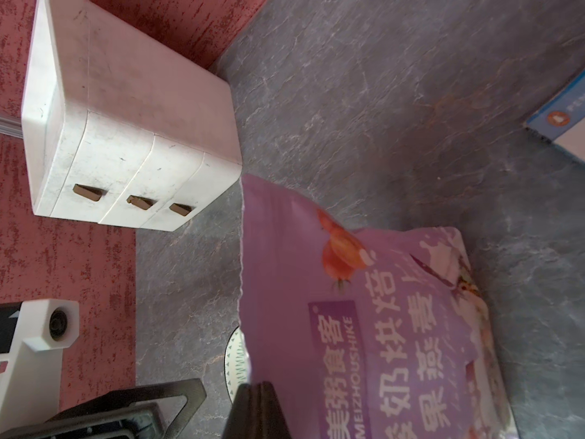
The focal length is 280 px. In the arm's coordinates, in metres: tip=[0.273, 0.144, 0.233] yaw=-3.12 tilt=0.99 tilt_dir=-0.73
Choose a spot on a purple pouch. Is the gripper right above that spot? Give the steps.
Purple pouch: pixel (417, 363)
Where the gripper would land: (444, 331)
Error right in the image ≈ 0.025 m, after correcting for the viewing angle (in raw pixels, the point is left of the landing spot)
Error up in the image ≈ 0.003 m
Image right, in the arm's axes = (cos(yaw), sin(yaw)) = (cos(-3.12), sin(-3.12)) = (-1.000, -0.022)
Image up, in the arm's axes = (-sin(yaw), cos(yaw)) = (0.022, -1.000)
Move = error right · image right + error up · image up = 0.025 · (-1.000, -0.022) + 0.003 · (0.022, -1.000) = (-0.025, -0.004) m
New position = tip + move = (0.273, 0.144) + (-0.025, -0.004) = (0.248, 0.140) m
Length of the move = √((-0.025)² + (-0.004)²) = 0.025 m
Lined up (within 0.02 m)? 0.025 ≥ 0.02, so no
